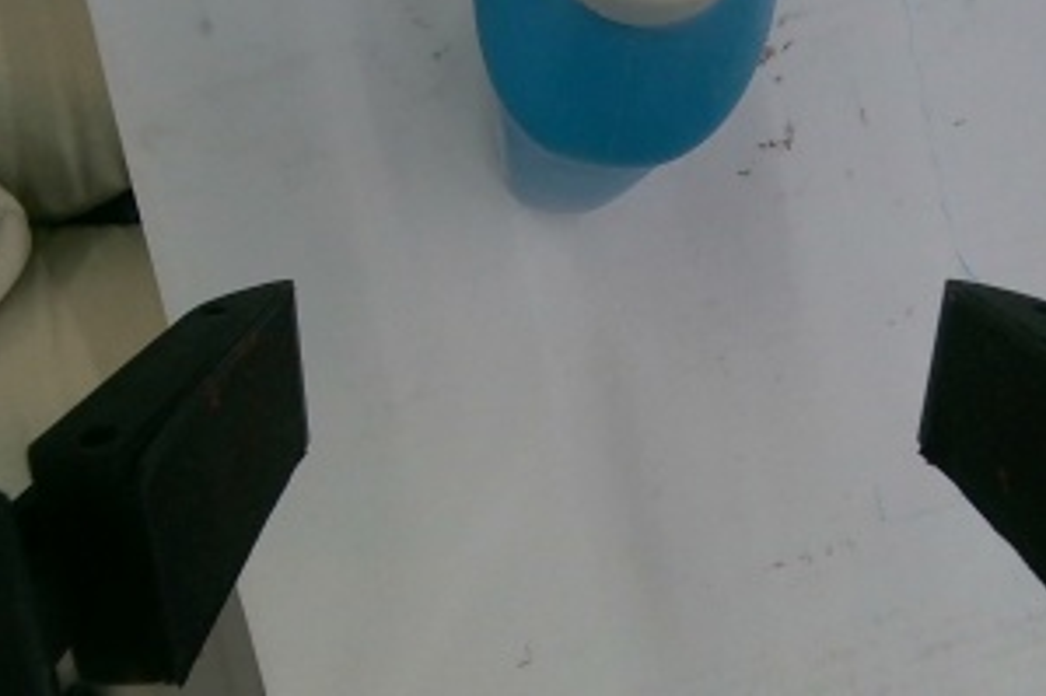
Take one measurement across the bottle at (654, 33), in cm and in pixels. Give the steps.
Real size: about 4.9 cm
Edges: (481, 33), (767, 33)
Apparent size = 767 - 481 = 286 px
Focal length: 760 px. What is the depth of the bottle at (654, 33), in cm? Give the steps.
Distance from the camera = focal length * real size / apparent size = 760 * 4.9 / 286 = 13.0 cm
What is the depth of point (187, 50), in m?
0.274
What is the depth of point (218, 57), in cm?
27.4
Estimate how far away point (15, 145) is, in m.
0.368
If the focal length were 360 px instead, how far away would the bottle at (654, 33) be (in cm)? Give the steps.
Distance from the camera = focal length * real size / apparent size = 360 * 4.9 / 286 = 6.2 cm
